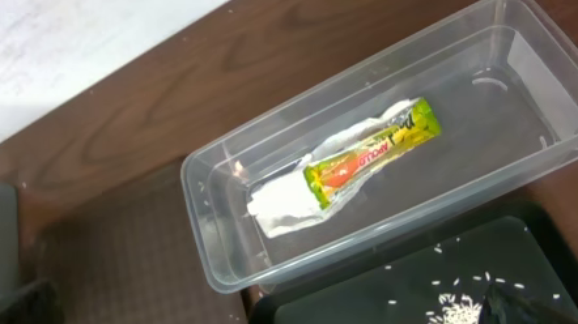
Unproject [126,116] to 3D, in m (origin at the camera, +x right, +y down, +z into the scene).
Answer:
(-0.226, -0.063, 0.577)

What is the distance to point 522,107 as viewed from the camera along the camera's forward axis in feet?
1.306

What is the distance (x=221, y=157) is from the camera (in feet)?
1.360

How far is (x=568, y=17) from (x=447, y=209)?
0.222 m

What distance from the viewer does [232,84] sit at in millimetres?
529

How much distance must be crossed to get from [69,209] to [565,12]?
62.0cm

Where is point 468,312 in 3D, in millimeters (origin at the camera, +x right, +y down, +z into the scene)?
(153, 129, 369)

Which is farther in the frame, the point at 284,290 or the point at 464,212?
the point at 284,290

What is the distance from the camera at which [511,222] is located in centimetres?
37.8

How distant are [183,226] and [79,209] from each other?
17.4 cm

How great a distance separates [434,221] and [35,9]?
0.499 m

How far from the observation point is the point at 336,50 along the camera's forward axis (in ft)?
1.615

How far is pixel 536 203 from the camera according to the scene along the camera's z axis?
377 millimetres

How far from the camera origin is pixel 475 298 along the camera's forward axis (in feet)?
1.213

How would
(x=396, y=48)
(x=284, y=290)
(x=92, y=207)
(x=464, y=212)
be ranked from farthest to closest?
(x=92, y=207) → (x=284, y=290) → (x=464, y=212) → (x=396, y=48)

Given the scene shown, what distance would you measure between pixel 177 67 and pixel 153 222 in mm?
213

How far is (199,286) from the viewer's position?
18.26 inches

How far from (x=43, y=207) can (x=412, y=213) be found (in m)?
0.512

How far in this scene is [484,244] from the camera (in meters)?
0.380

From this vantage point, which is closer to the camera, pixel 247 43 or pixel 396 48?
pixel 396 48

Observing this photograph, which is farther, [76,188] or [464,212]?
[76,188]

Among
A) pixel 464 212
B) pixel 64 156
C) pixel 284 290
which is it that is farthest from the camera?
pixel 64 156

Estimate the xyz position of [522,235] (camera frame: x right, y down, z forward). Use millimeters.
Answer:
(199, 63, 372)
